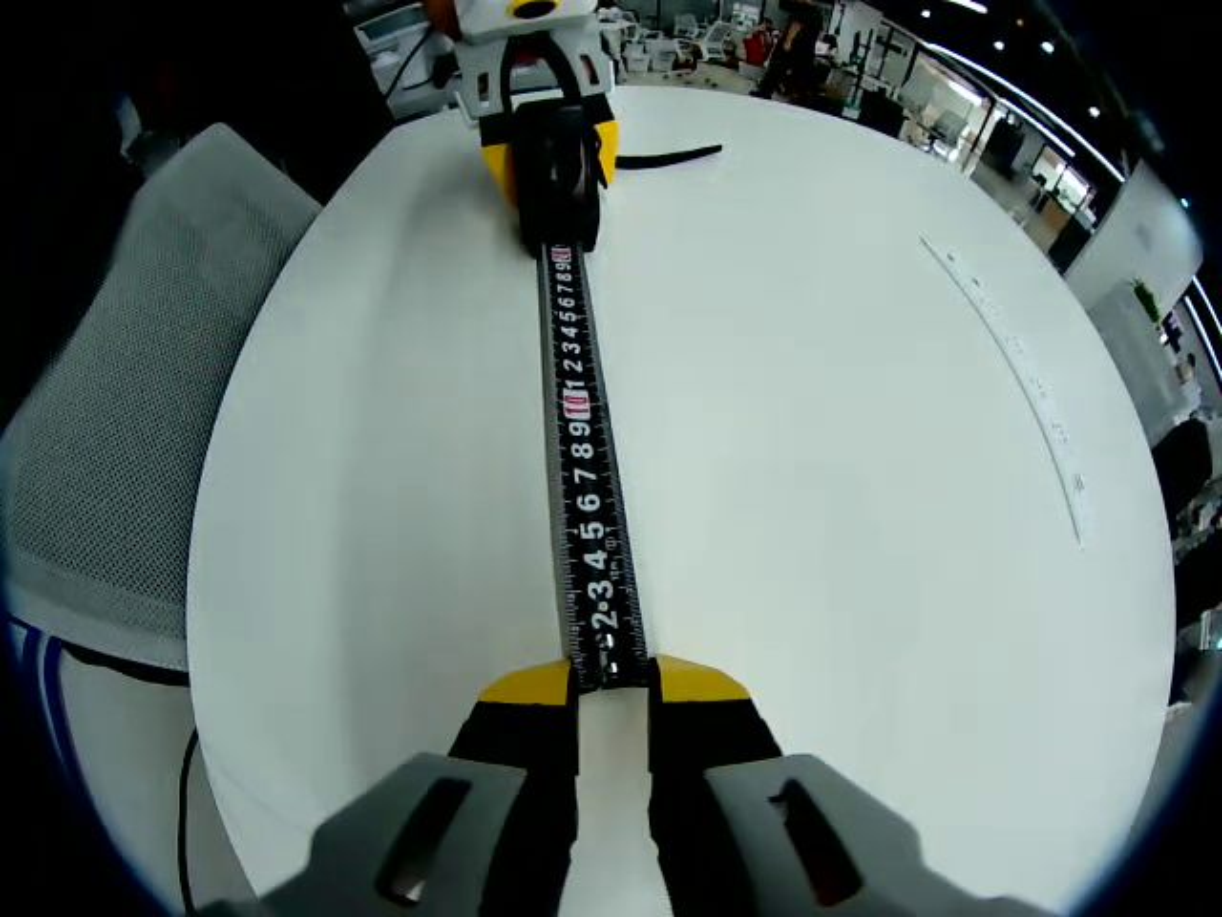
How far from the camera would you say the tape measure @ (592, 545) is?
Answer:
126mm.
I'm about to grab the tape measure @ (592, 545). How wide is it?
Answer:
23mm.
